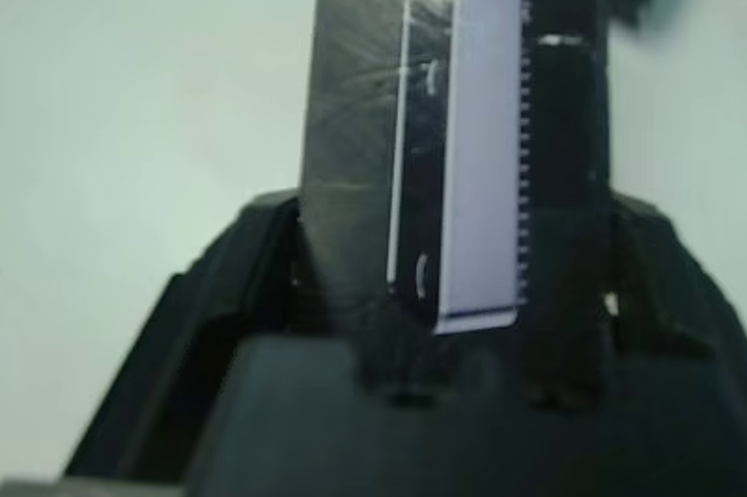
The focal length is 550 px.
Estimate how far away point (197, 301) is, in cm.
7.8
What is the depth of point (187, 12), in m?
0.162
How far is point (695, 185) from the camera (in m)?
0.157
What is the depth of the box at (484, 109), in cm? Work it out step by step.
True span ≈ 5.5 cm
Edges: (309, 109), (606, 109)
Span in the image = 606 − 309 = 297 px
Distance = focal length × true span ÷ span in the image = 550 × 5.5 ÷ 297 = 10.2 cm
